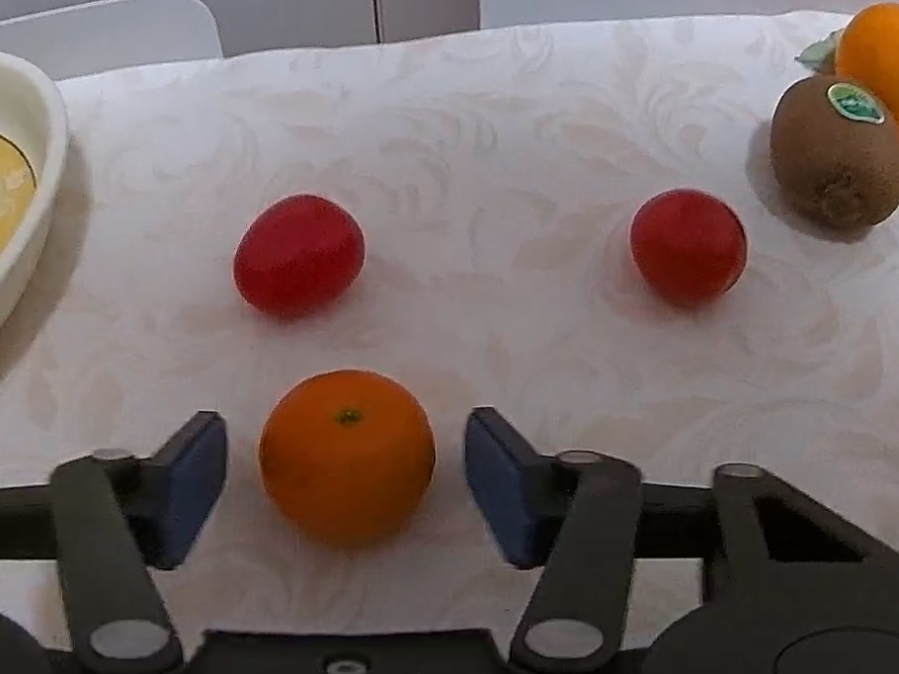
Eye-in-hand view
Q: A guess about which side of the orange at (348,443) the kiwi is on turned out correct. Which side was guessed, right or left?
A: left B: right
A: B
Q: After turning the image 90 degrees clockwise, is the orange at (348,443) below or above the kiwi?
A: below B: above
A: B
Q: After a quarter turn clockwise of the image, which of the orange at (348,443) or the kiwi lies closer to the right edge?
A: the orange B: the kiwi
A: B
Q: Sorting the orange at (348,443) and the kiwi by pixel row counted from the top, smallest first, which ends up first in the list: the orange at (348,443) or the kiwi?
A: the orange B: the kiwi
A: B
